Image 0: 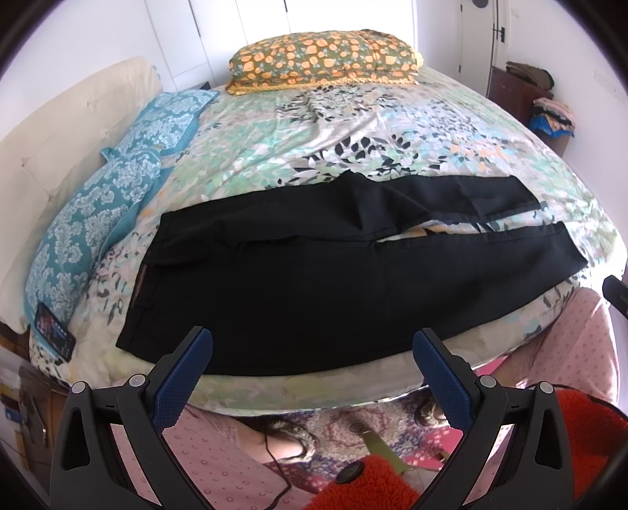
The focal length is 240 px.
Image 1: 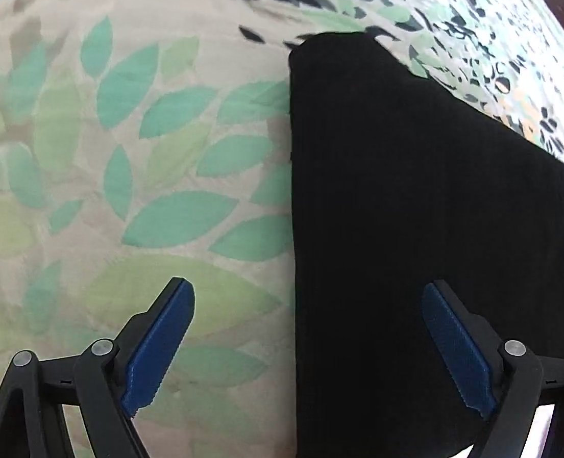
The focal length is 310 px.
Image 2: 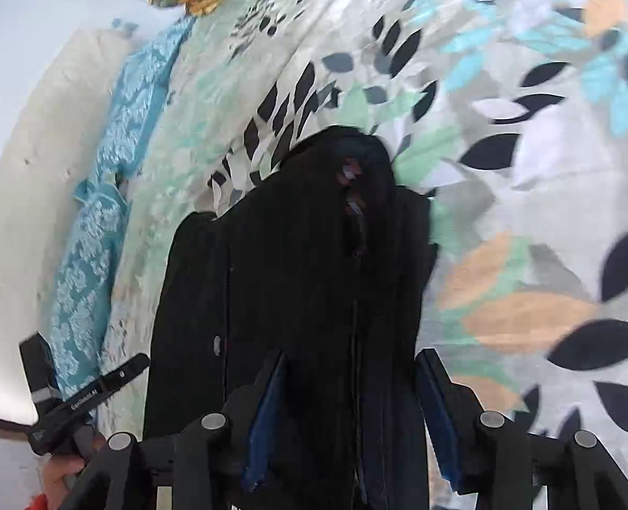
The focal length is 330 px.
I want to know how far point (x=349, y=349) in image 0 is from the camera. 30 centimetres.
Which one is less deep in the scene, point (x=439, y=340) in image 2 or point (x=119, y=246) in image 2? Point (x=439, y=340) in image 2.
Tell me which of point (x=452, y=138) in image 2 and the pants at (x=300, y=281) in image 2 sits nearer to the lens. The pants at (x=300, y=281) in image 2.
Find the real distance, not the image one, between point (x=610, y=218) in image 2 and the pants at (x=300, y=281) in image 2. 13 centimetres.
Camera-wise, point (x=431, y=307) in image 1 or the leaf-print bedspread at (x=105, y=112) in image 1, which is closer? Point (x=431, y=307) in image 1.
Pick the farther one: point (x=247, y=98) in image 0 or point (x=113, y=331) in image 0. Point (x=247, y=98) in image 0.
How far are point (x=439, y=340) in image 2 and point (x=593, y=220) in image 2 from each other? 9 centimetres.
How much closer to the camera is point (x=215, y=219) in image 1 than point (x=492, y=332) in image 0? 11 centimetres.
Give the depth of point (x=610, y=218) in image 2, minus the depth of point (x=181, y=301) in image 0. -28 centimetres.
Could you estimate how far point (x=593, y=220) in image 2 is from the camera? 10 centimetres.
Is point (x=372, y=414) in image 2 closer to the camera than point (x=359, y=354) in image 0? Yes.
